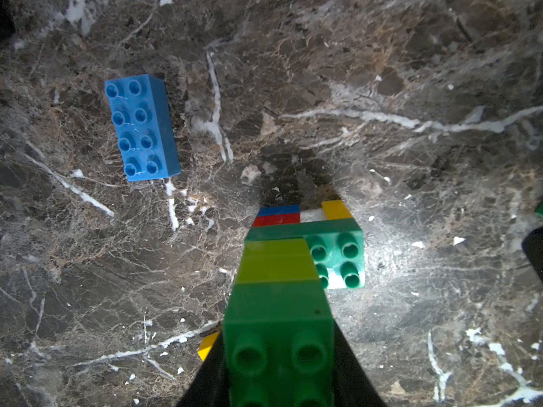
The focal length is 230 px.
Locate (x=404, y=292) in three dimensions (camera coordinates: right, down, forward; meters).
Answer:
(0.108, 0.067, 0.185)

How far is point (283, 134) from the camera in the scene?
16.5 cm

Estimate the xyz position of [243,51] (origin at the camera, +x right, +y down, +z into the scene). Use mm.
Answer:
(-19, -97, 154)

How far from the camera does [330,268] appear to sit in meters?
0.123

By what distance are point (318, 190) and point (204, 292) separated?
0.432 feet

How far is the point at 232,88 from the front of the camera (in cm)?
16.0

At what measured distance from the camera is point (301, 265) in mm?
95

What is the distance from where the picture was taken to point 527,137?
0.148 meters

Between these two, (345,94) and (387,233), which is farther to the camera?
(387,233)

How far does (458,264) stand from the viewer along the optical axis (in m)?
0.175

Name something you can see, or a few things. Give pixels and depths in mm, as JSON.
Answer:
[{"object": "blue brick", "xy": [142, 127], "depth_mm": 155}]

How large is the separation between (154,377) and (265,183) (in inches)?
8.76

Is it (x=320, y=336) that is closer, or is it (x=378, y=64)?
(x=320, y=336)

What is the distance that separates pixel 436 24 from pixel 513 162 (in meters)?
0.102

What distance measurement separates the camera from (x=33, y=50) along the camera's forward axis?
0.554ft

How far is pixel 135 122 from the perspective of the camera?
15.4 cm

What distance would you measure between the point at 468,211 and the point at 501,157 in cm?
3.9

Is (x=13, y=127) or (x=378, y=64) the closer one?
(x=378, y=64)
